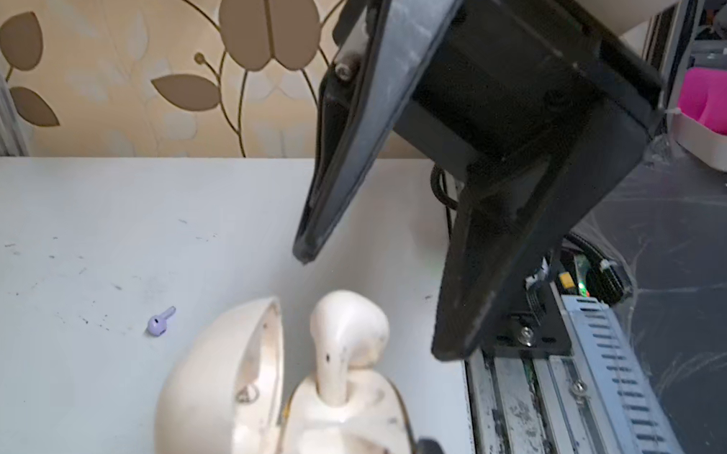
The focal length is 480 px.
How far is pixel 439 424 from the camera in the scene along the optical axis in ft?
1.15

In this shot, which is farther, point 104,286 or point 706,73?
point 706,73

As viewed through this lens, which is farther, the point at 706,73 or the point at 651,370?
the point at 706,73

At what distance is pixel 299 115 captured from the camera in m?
0.75

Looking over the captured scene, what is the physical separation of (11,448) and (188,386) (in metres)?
0.38

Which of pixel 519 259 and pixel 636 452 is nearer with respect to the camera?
pixel 519 259

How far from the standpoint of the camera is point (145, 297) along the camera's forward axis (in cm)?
46.7

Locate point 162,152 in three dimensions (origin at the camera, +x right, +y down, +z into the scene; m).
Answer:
(-0.344, -0.121, 0.806)

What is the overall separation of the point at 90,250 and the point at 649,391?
0.55 metres

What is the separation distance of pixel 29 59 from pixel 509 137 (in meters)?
0.85

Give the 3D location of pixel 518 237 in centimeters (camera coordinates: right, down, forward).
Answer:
(4.2, 0.2, 13.2)

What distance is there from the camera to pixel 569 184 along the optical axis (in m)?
0.13

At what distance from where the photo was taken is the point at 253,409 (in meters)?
0.08

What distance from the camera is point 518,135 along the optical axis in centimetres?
16.9

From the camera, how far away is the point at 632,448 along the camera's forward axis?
1.072 ft

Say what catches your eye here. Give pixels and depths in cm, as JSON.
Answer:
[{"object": "cream earbud", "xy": [347, 338], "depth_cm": 10.1}, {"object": "lavender earbud", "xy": [161, 321], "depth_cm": 43.4}]

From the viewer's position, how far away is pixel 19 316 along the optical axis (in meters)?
0.45

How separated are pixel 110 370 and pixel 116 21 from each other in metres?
0.53
